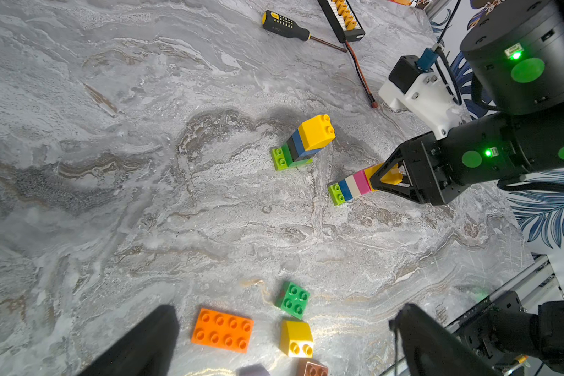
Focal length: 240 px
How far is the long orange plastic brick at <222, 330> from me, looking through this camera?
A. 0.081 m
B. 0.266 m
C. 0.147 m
B
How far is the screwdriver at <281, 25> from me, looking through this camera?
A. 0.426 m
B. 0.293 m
A
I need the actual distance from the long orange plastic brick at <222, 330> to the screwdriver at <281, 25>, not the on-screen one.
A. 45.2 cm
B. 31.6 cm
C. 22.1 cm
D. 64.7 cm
A
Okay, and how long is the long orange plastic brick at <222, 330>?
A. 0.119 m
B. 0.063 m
B
